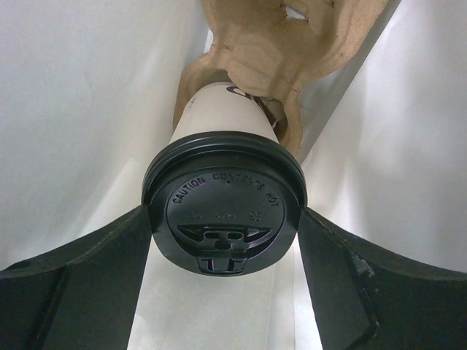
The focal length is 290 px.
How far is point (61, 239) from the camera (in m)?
0.248
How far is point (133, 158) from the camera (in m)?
0.290
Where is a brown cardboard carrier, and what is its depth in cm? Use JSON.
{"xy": [270, 52], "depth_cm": 20.2}
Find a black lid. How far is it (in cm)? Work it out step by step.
Position in the image: (224, 192)
Edge pixels: (142, 199), (299, 206)
Span in pixels = √((299 - 142)² + (206 - 199)²) = 157 px
Physical span ≈ 7.4 cm
Distance from the camera = focal length · physical span / span in pixels = 290 · 7.4 / 157 = 13.7 cm
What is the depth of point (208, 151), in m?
0.127
